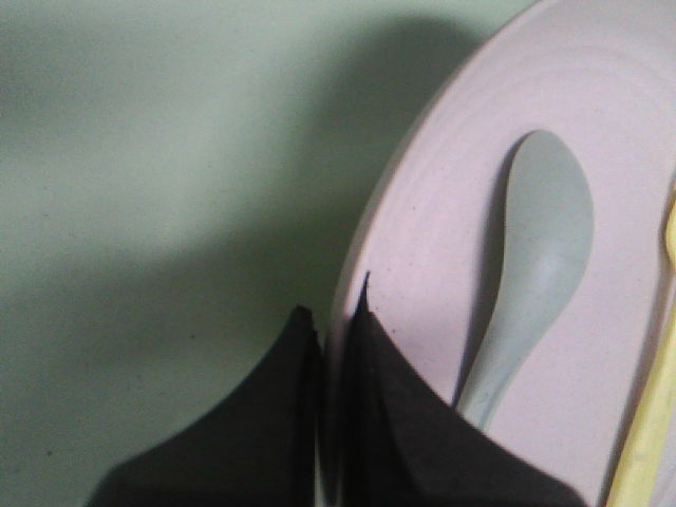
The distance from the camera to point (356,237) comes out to 12 centimeters.
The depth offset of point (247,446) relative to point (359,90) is -14 centimeters.
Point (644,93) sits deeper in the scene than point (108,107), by 3 centimeters.
